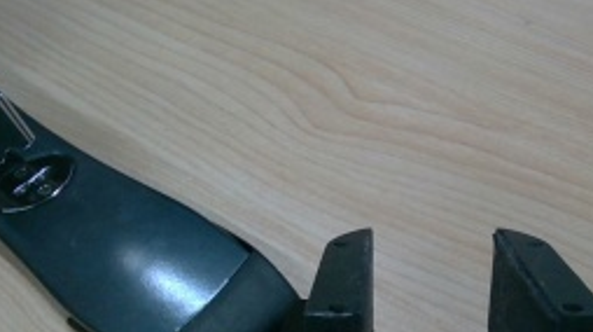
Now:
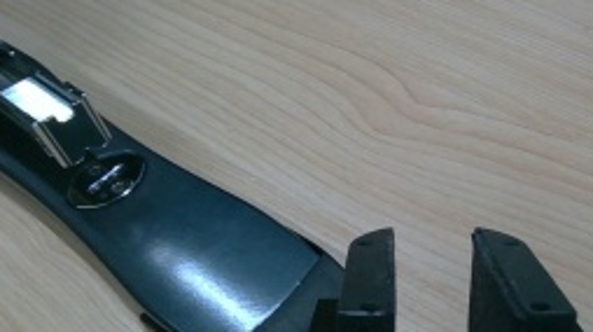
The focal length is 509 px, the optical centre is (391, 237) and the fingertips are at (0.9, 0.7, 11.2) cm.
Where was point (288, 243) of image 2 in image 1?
[219, 241]
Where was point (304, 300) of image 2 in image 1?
[232, 298]
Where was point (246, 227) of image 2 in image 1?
[177, 227]
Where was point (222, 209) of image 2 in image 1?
[154, 209]
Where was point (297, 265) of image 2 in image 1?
[227, 263]
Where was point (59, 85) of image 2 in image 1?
out of view
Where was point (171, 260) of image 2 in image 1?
[99, 262]
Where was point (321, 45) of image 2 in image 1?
[263, 42]
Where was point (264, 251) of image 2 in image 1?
[195, 250]
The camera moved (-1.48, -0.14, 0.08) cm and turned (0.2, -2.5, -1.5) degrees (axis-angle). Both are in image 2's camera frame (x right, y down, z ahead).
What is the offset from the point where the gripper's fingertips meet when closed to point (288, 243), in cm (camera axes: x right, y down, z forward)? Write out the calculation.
In image 1: (219, 241)
Lens distortion: small
With the camera's turn undone = (219, 241) rotated by (-0.2, 2.5, 1.5) degrees = (243, 239)
Shift in x = 243 - 288 = -45 px
Pixels from centre = 243 - 391 = -148 px
Depth = (focal length * move right - pixels from centre * move ahead) / shift = (509 * (-1.48) - (-148) * 0.08) / (-45) = (-753.32 - (-11.84)) / (-45) = -741.48 / (-45) = 16.5 cm
Right of the camera = (x - centre x) * depth / focal length = (288 - 391) * 16.5 / 509 = -3.3 cm
Down from the camera = (y - centre y) * depth / focal length = (243 - 237) * 16.5 / 509 = 0.2 cm
Offset = (right, down, depth) - fingertips = (-3.3, 0.2, 16.5) - (0.9, 0.7, 11.2) = (-4.2, -0.5, 5.3) cm
Between the fingers? no
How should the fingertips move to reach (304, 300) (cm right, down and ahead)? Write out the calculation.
In image 1: (232, 298)
Lens distortion: small
With the camera's turn undone = (232, 298) rotated by (-0.2, 2.5, 1.5) degrees = (254, 295)
Shift in x = 254 - 304 = -50 px
Pixels from centre = 254 - 391 = -137 px
Depth = (focal length * move right - pixels from centre * move ahead) / shift = (509 * (-1.48) - (-137) * 0.08) / (-50) = (-753.32 - (-10.96)) / (-50) = -742.36 / (-50) = 14.8 cm
Right of the camera = (x - centre x) * depth / focal length = (304 - 391) * 14.8 / 509 = -2.5 cm
Down from the camera = (y - centre y) * depth / focal length = (300 - 237) * 14.8 / 509 = 1.8 cm
Offset = (right, down, depth) - fingertips = (-2.5, 1.8, 14.8) - (0.9, 0.7, 11.2) = (-3.4, 1.1, 3.6) cm
Between the fingers? no
